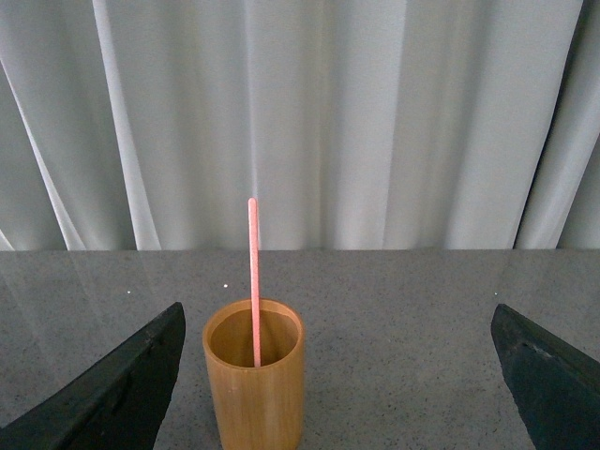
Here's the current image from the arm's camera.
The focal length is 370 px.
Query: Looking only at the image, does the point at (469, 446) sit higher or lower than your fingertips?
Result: lower
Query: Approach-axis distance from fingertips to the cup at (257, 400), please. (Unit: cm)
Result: 10.2 cm
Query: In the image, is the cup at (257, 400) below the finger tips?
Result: yes
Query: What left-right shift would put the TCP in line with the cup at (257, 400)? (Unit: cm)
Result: left 4.1 cm
